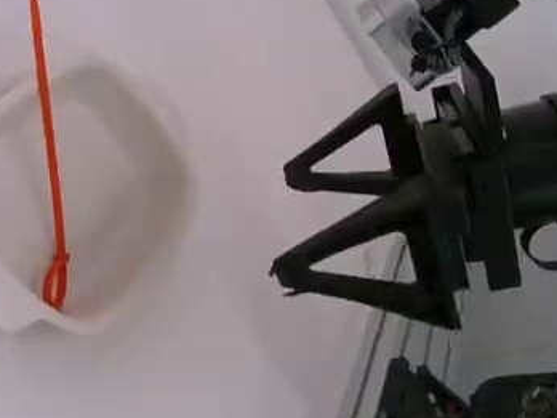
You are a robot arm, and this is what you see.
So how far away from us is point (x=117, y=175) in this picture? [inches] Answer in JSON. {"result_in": 18.2}
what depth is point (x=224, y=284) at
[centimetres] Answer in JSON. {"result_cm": 52.7}
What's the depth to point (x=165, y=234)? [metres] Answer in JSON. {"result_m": 0.449}
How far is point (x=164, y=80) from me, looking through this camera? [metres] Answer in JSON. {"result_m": 0.554}
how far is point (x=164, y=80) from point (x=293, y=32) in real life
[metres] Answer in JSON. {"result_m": 0.302}
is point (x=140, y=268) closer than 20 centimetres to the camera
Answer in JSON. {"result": false}
